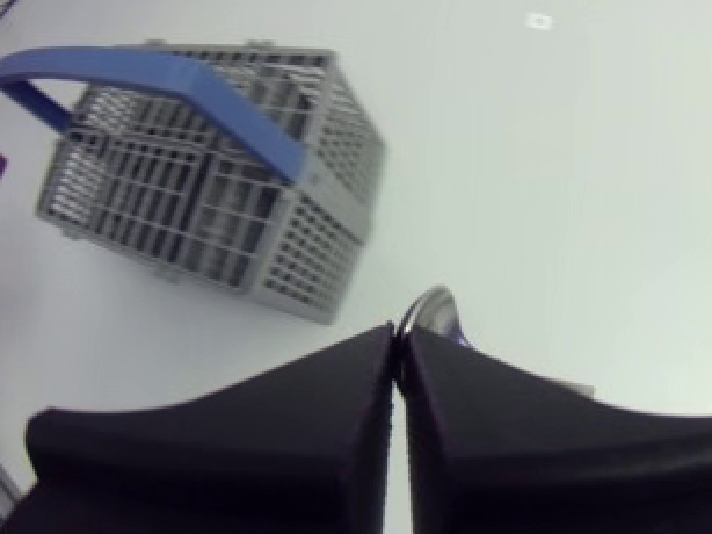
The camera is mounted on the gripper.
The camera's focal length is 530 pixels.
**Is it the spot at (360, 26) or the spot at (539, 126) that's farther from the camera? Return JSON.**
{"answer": "spot at (360, 26)"}

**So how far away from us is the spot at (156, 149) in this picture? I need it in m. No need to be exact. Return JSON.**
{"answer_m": 0.31}

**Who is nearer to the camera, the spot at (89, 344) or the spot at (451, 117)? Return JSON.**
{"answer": "spot at (451, 117)"}

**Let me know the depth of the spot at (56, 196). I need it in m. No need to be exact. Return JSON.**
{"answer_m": 0.35}

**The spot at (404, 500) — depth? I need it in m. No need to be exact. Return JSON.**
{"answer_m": 0.33}

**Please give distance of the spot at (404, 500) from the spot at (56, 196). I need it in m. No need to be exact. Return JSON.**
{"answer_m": 0.33}

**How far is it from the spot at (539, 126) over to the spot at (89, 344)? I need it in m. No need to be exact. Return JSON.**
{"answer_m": 0.44}

